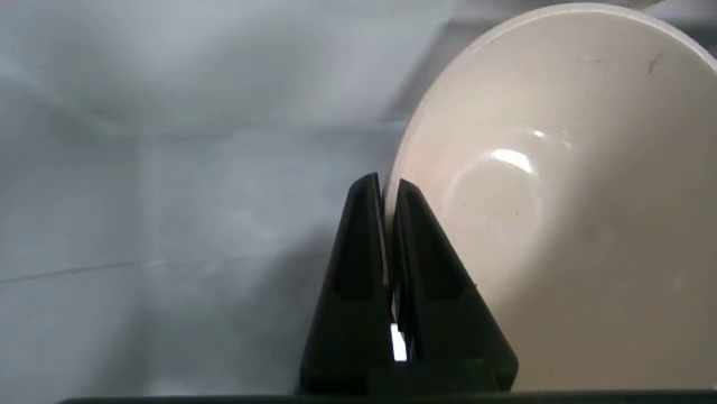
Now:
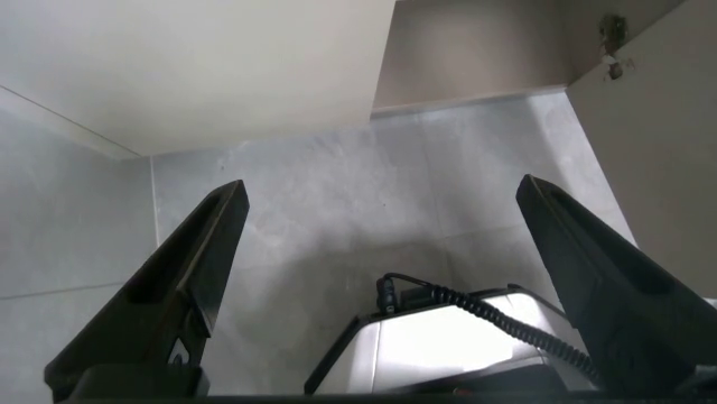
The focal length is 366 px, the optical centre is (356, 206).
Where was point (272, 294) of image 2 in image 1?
[264, 286]
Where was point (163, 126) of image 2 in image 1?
[173, 110]
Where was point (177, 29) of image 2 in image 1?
[220, 24]
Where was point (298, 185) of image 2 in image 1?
[299, 179]
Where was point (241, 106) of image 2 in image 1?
[259, 99]
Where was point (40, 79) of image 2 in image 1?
[59, 55]
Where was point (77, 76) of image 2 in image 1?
[100, 56]
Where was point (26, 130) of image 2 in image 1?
[29, 103]
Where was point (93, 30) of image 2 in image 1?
[132, 16]
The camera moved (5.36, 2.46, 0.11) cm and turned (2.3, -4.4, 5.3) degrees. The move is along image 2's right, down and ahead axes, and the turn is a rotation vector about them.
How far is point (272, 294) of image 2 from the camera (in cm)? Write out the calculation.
Match in image 1: (264, 286)
Lens distortion: small
With the camera's turn undone = (264, 286) rotated by (-2.3, 4.4, -5.3) degrees = (301, 307)
Disparity in x = 301 − 272 = 29 px
Pixels from centre = 301 − 356 = -55 px
Depth = (focal length × move right − pixels from centre × move ahead) ÷ disparity = (366 × 5.36 − (-55) × 0.11) ÷ 29 = (1961.76 − (-6.05)) ÷ 29 = 1967.81 ÷ 29 = 67.9 cm
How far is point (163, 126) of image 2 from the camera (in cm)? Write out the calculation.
Match in image 1: (173, 110)
Lens distortion: small
With the camera's turn undone = (173, 110) rotated by (-2.3, 4.4, -5.3) degrees = (201, 144)
Disparity in x = 201 − 163 = 38 px
Pixels from centre = 201 − 356 = -155 px
Depth = (focal length × move right − pixels from centre × move ahead) ÷ disparity = (366 × 5.36 − (-155) × 0.11) ÷ 38 = (1961.76 − (-17.05)) ÷ 38 = 1978.81 ÷ 38 = 52.1 cm
